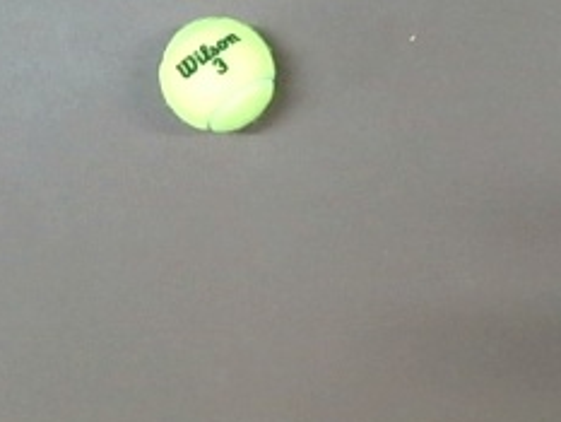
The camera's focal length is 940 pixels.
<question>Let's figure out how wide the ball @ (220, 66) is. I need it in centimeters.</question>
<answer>About 6.6 cm, judging by the image.</answer>
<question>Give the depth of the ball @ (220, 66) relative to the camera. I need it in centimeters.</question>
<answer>Maybe 53.8 cm.</answer>
